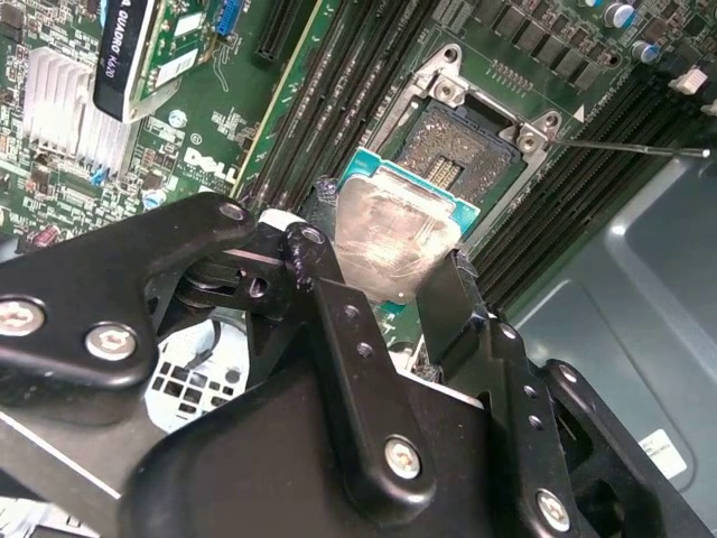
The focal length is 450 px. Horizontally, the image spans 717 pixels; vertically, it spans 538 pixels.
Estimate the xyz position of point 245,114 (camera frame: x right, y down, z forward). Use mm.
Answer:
(-50, -69, 201)

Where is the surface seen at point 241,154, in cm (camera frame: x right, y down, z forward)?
(-5.5, -5.4, 21.2)

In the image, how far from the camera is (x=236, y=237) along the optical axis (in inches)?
3.94

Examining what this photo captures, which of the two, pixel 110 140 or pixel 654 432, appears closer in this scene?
pixel 654 432

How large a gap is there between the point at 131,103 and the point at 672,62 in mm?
196

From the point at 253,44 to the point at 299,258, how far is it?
0.13 m

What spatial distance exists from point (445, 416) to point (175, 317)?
0.06m

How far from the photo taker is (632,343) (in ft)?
0.63

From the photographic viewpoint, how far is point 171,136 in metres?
0.21

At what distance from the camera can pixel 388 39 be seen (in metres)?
0.18

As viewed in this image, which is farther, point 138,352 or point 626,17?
point 626,17

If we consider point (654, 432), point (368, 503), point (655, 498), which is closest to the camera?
point (368, 503)

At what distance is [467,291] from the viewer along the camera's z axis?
13.3 cm

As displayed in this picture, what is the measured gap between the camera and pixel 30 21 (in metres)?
0.18

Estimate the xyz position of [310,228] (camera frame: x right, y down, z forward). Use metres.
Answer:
(-0.012, -0.010, 0.116)

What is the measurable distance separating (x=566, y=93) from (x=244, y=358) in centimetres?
24.9

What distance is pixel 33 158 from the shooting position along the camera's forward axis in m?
0.21

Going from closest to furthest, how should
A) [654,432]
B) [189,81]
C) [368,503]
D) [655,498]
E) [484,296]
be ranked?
[368,503]
[655,498]
[654,432]
[189,81]
[484,296]

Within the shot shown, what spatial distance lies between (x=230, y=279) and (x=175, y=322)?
0.01 meters

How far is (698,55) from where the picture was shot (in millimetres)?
180

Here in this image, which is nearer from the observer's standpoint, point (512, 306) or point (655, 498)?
point (655, 498)

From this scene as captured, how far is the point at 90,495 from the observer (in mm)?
53

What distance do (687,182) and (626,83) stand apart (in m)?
0.06
